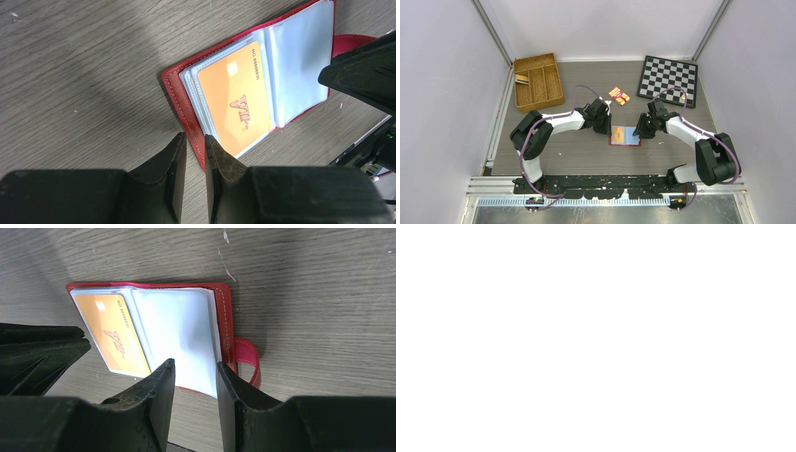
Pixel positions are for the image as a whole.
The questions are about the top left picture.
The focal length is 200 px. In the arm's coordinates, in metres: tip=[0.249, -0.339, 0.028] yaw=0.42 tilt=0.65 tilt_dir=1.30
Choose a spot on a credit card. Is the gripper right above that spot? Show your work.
Credit card: at (236, 105)
Going straight down, the gripper lands at: (190, 134)
Offset right in the picture ~ 0.034 m
Offset up in the picture ~ 0.021 m
Picture right, in the arm's axes = (cos(yaw), sin(yaw)) = (cos(0.42), sin(0.42)) = (0.913, 0.408)
Picture up, in the arm's axes = (-sin(yaw), cos(yaw)) = (-0.408, 0.913)
Move = offset right * picture right + offset up * picture up = 0.034 * (0.913, 0.408) + 0.021 * (-0.408, 0.913) = (0.022, 0.033) m
Goal = tip + move = (0.249, -0.339) + (0.022, 0.033) = (0.271, -0.306) m
Distance to move = sqrt(0.022**2 + 0.033**2) = 0.040 m
Lined up (within 0.02 m)? 0.040 >= 0.02, so no
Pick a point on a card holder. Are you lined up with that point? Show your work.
Card holder: at (179, 100)
Going straight down, the gripper lands at: (190, 134)
Offset right in the picture ~ -0.007 m
Offset up in the picture ~ 0.028 m
Picture right, in the arm's axes = (cos(yaw), sin(yaw)) = (cos(0.42), sin(0.42)) = (0.913, 0.408)
Picture up, in the arm's axes = (-sin(yaw), cos(yaw)) = (-0.408, 0.913)
Move = offset right * picture right + offset up * picture up = -0.007 * (0.913, 0.408) + 0.028 * (-0.408, 0.913) = (-0.018, 0.023) m
Goal = tip + move = (0.249, -0.339) + (-0.018, 0.023) = (0.231, -0.316) m
Distance to move = sqrt((-0.018)**2 + 0.023**2) = 0.029 m
Lined up (within 0.02 m)? 0.029 >= 0.02, so no
